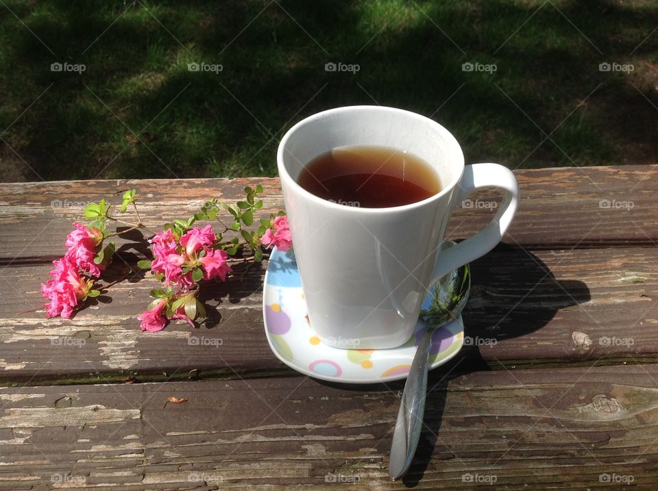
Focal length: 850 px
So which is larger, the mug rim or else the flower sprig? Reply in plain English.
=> Larger one: the flower sprig.
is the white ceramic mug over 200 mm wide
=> no
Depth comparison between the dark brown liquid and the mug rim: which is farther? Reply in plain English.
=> The dark brown liquid is the more distant one.
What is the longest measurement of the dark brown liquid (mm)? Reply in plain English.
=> Maybe 69 mm.
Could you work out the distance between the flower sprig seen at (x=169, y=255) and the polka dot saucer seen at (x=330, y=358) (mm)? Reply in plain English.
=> My estimate is 103 mm.
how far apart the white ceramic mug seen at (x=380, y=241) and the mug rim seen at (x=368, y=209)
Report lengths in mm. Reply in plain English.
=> Straight line: 19 mm.
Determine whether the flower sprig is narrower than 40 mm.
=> no
